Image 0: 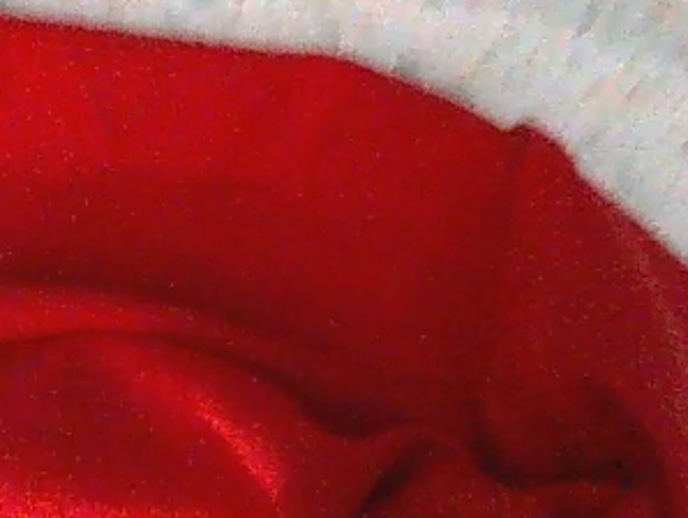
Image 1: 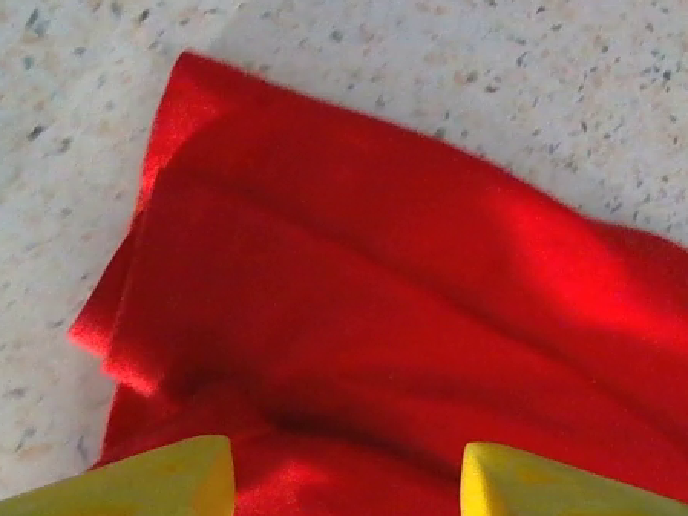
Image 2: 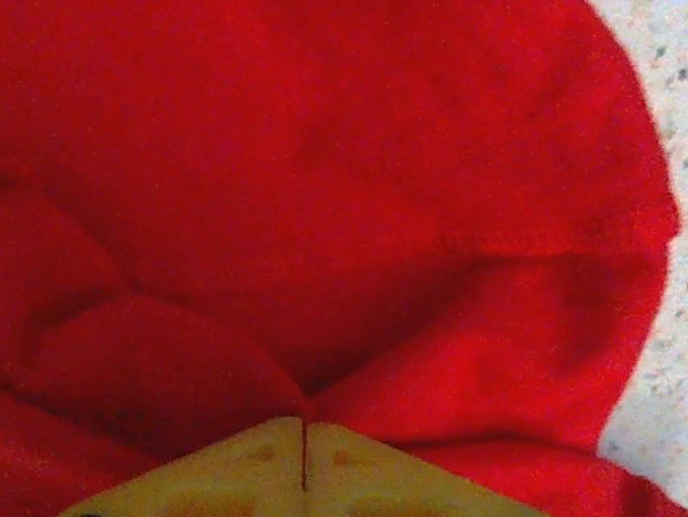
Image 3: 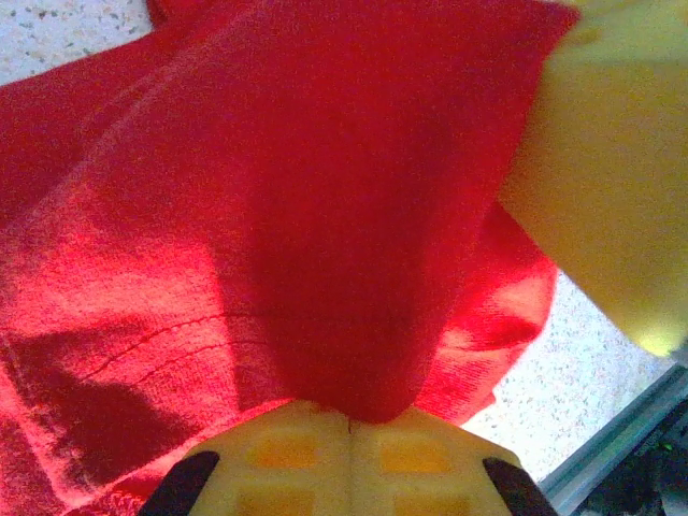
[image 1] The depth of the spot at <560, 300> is 6.5 in.
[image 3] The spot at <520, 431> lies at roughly 11.2 in from the camera.
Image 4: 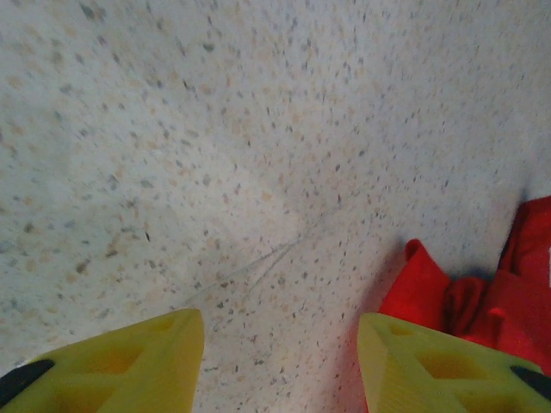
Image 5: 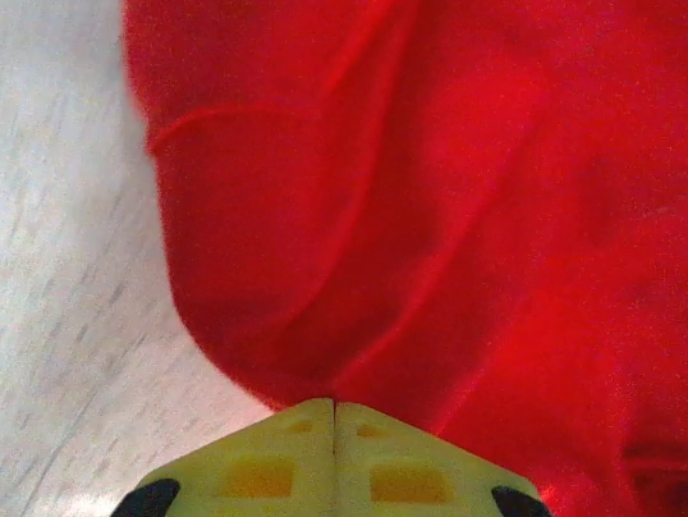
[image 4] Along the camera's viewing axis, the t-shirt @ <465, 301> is 8.7 in out.
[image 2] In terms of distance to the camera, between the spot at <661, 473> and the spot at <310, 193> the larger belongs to the spot at <661, 473>.
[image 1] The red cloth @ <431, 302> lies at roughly 6.2 in from the camera.
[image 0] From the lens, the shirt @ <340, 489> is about 4.0 in away.
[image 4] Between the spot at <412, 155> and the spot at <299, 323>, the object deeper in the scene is the spot at <412, 155>.
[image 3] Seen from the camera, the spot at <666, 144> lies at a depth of 1.5 in.
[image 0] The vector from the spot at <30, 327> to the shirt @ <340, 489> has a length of 1.9 in.
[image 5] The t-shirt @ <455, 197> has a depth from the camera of 8.8 in.
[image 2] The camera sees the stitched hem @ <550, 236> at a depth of 4.8 in.
